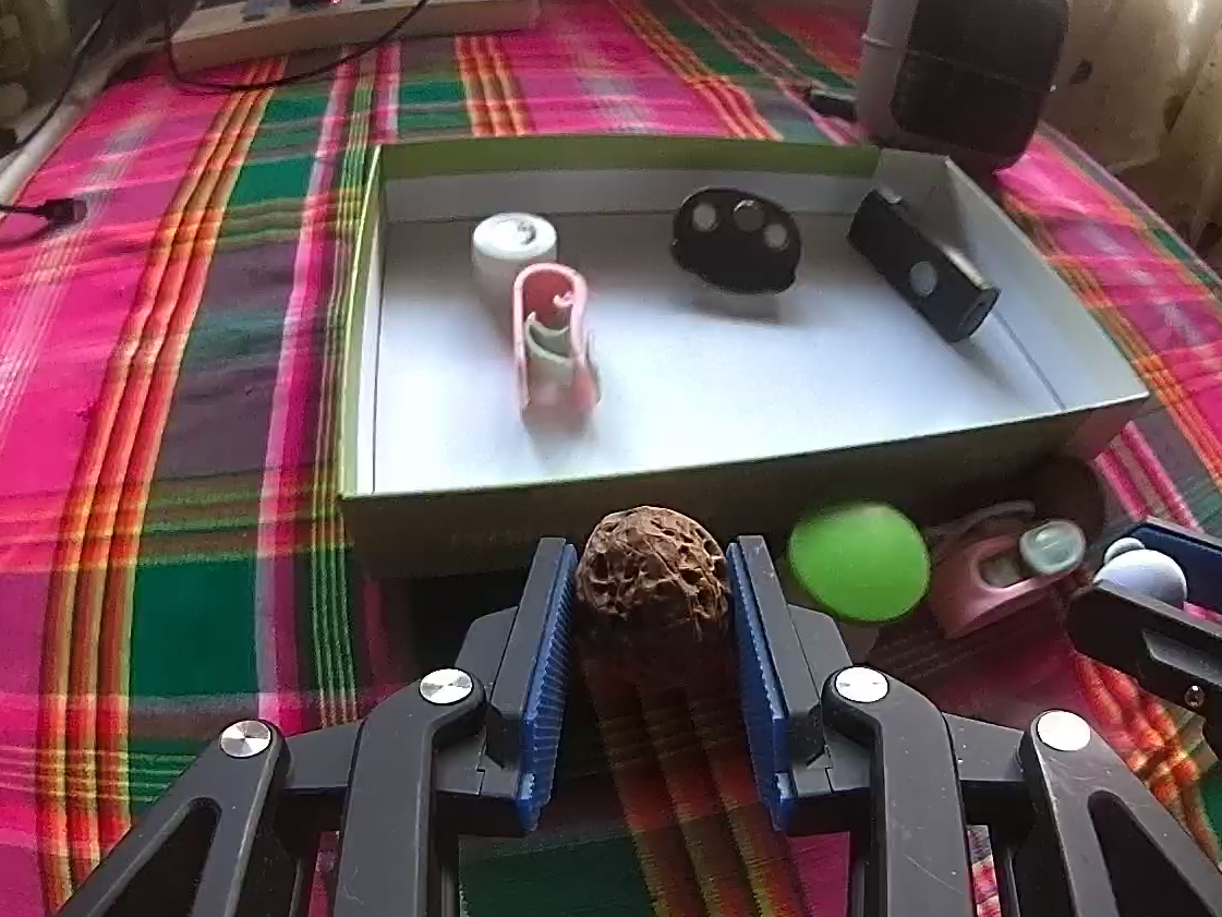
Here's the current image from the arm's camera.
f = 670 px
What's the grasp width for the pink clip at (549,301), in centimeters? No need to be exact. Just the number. 2
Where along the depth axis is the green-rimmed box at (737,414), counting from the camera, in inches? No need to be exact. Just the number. 8
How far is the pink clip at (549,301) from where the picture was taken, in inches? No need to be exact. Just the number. 8
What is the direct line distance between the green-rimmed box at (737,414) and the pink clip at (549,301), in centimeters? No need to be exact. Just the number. 6
